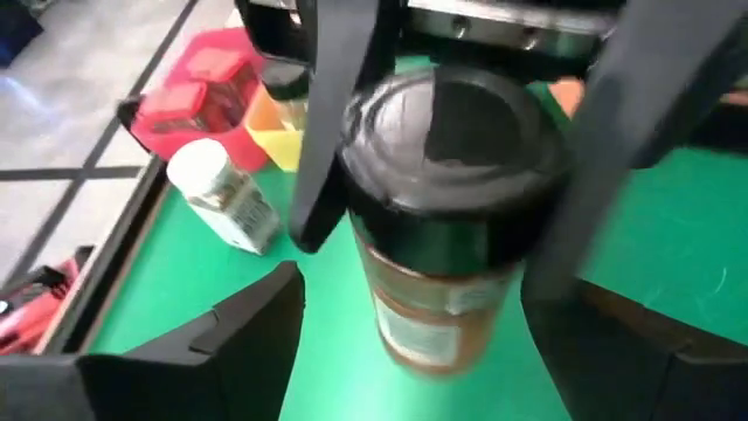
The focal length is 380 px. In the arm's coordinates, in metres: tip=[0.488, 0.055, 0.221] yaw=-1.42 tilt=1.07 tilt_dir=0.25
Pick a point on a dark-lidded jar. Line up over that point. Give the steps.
Dark-lidded jar: pixel (450, 211)
Where the gripper would land: (412, 280)
Error right in the image ≈ 0.010 m
Error up in the image ≈ -0.014 m (as if seen from straight overhead; perspective puts the point's pixel above the landing spot)
Image right, in the arm's axes = (cos(yaw), sin(yaw)) = (cos(-1.42), sin(-1.42)) = (0.150, -0.989)
Image up, in the arm's axes = (-sin(yaw), cos(yaw)) = (0.989, 0.150)
Move = error right × image right + error up × image up = 0.010 × (0.150, -0.989) + (-0.014) × (0.989, 0.150) = (-0.012, -0.012) m
New position = tip + move = (0.488, 0.055) + (-0.012, -0.012) = (0.476, 0.043) m
Distance to move = √((-0.012)² + (-0.012)²) = 0.017 m
Lined up to begin with (within 0.02 m)? 0.017 < 0.02, so yes
